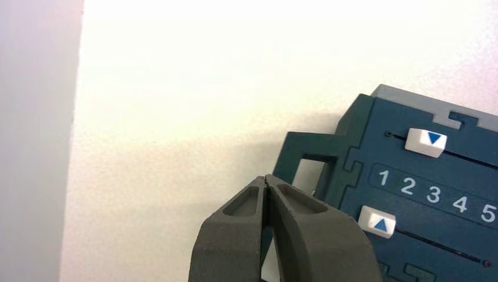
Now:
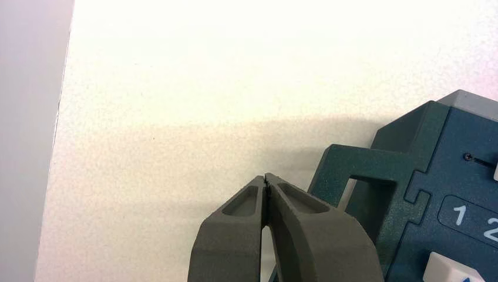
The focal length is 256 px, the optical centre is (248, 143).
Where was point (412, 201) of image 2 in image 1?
[349, 170]
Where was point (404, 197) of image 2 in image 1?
[343, 167]
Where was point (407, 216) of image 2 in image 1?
[346, 181]
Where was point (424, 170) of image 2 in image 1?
[357, 146]
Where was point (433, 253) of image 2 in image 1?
[364, 206]
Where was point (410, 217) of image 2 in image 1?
[348, 182]
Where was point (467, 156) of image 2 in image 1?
[388, 133]
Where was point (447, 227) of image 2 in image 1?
[375, 187]
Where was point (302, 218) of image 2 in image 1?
on the gripper
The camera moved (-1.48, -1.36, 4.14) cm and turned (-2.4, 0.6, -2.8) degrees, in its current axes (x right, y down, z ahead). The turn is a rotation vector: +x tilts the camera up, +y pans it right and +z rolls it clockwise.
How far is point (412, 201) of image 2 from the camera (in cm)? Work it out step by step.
In image 1: (349, 170)
Lens distortion: small
Corrected for the turn = (349, 170) rotated by (2.4, -0.6, 2.8) degrees = (344, 164)
Disparity in x = 344 - 412 = -68 px
Pixels from centre = 344 - 248 = 96 px
Depth = (focal length · move right - pixels from centre · move ahead) / disparity = (256 · (-1.48) - 96 · 4.14) / (-68) = (-378.88 - 397.44) / (-68) = -776.32 / (-68) = 11.4 cm
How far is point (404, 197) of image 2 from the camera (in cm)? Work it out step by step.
In image 1: (343, 167)
Lens distortion: small
Corrected for the turn = (343, 167) rotated by (2.4, -0.6, 2.8) degrees = (339, 161)
Disparity in x = 339 - 404 = -65 px
Pixels from centre = 339 - 248 = 91 px
Depth = (focal length · move right - pixels from centre · move ahead) / disparity = (256 · (-1.48) - 91 · 4.14) / (-65) = (-378.88 - 376.74) / (-65) = -755.62 / (-65) = 11.6 cm
